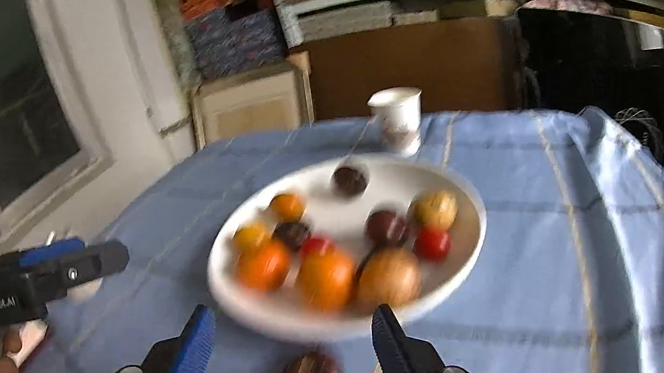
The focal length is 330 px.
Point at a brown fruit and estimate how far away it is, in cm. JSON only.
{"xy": [389, 279], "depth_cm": 20.3}
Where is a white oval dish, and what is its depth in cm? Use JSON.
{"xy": [312, 325], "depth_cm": 21.7}
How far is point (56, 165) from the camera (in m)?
1.153
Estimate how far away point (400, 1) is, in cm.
103.9
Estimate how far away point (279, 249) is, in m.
0.280
